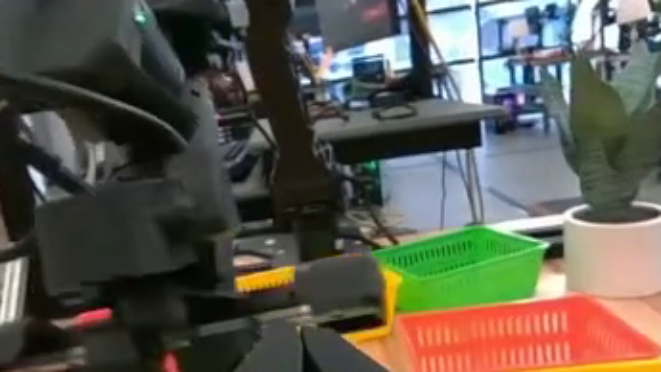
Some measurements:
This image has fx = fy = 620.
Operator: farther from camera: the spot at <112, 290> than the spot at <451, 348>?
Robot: No
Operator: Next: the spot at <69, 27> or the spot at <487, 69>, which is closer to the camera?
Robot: The spot at <69, 27>
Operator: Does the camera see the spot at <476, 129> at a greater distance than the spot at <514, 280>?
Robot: Yes
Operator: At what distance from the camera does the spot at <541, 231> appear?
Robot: 818 mm
